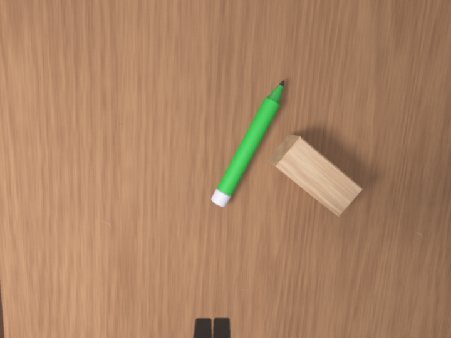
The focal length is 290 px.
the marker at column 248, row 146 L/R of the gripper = right
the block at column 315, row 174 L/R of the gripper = right
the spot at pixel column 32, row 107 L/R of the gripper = left
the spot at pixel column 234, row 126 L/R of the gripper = right
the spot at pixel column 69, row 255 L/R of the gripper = left
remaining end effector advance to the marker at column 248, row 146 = 4.8in
